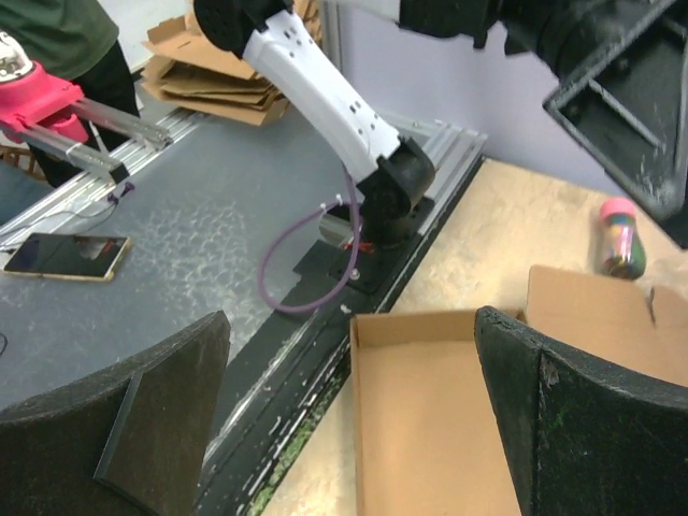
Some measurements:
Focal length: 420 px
* **the box at [431, 459] ahead of fingertips along the tool axis (mm):** 31
* **lateral move to align with the box at [431, 459] (mm; use signs: + is left):** -83
